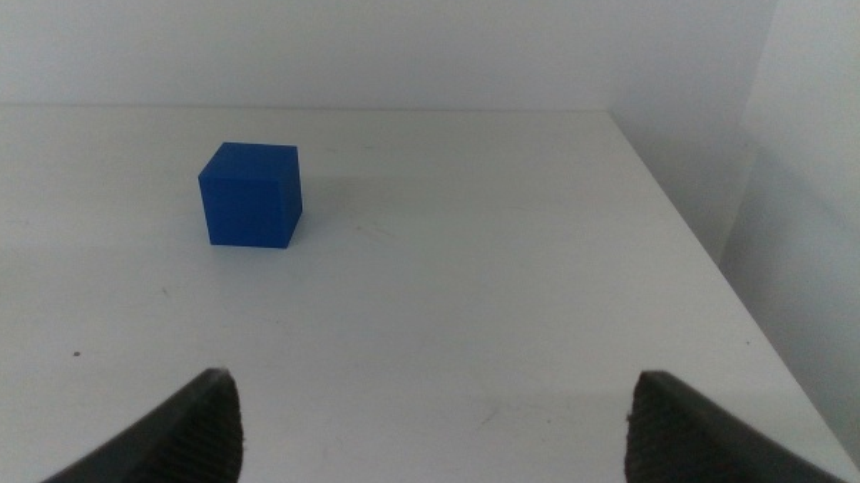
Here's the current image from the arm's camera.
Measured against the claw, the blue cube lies left.
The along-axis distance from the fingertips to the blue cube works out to 29.0 cm.
